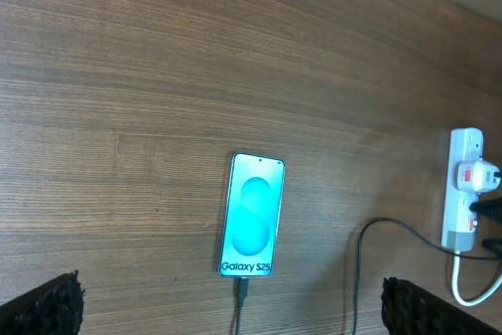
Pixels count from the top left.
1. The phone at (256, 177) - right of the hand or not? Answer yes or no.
yes
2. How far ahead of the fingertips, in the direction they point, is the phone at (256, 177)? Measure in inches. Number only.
11.0
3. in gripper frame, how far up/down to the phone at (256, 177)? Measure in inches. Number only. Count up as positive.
-3.8
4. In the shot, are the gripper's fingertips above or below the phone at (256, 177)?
below
